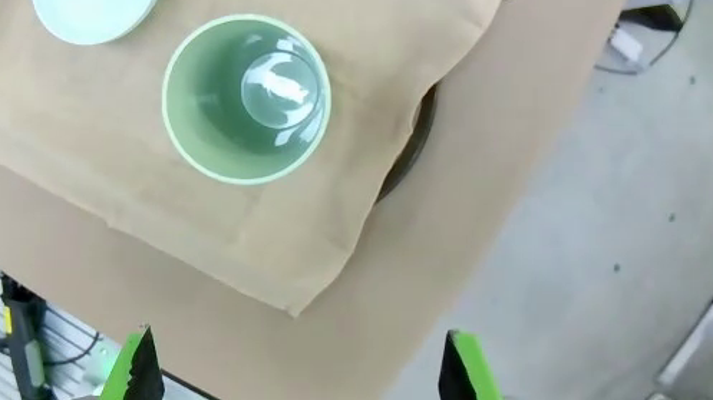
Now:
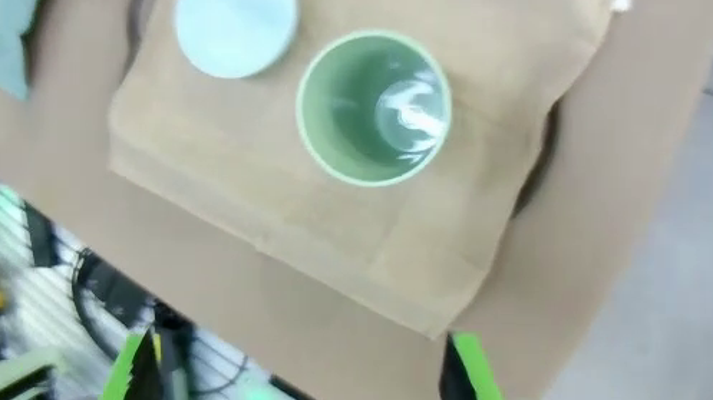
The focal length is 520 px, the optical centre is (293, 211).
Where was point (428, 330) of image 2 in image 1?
[289, 307]
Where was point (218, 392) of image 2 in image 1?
[73, 362]
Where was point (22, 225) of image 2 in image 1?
out of view
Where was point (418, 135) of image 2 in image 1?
[285, 105]
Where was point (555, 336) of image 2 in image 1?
[419, 314]
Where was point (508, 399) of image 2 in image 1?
[373, 374]
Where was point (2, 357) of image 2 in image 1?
out of view
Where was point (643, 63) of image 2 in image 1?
[524, 52]
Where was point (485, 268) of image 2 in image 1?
[350, 250]
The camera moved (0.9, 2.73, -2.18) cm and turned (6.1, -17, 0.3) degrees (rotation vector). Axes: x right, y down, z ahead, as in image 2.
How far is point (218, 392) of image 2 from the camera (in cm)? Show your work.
Match in image 1: (73, 362)
Lens distortion: too large to triangulate
Estimated depth ≈ 73.5 cm
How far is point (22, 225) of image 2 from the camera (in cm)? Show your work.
Match in image 1: out of view, so can't triangulate
Estimated depth ≈ 84.8 cm
